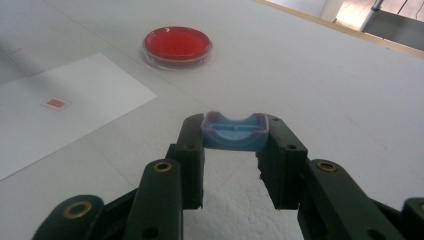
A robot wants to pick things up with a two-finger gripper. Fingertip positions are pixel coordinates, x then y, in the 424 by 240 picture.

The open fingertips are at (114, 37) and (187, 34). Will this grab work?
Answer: No

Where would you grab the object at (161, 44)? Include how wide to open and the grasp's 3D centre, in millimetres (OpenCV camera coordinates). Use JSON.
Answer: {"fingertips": [[138, 50], [215, 51]], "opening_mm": 90, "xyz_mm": [-40, -81, 257]}

